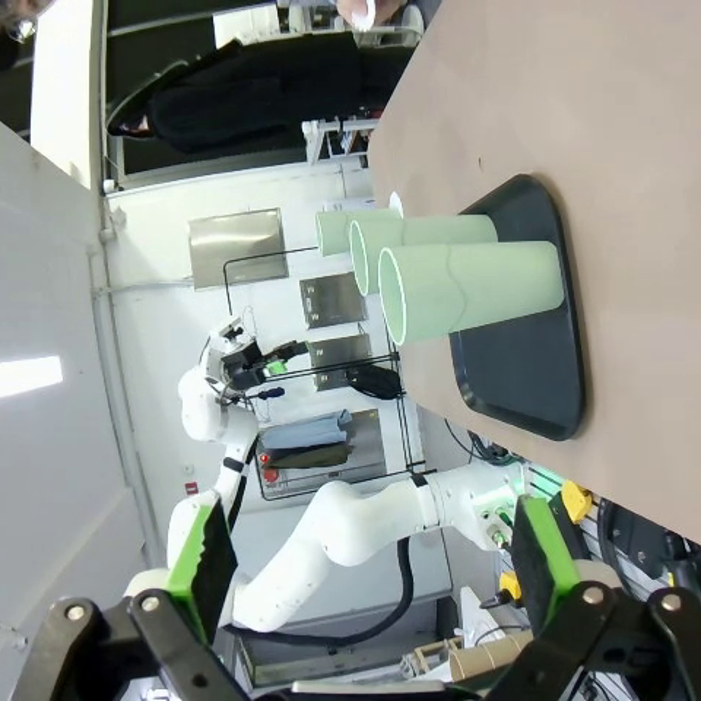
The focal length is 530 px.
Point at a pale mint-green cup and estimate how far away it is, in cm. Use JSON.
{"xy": [440, 288], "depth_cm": 42.1}
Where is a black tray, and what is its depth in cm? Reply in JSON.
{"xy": [519, 365], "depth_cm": 58.3}
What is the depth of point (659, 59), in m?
0.268
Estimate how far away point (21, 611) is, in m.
2.012
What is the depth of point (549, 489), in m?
0.865
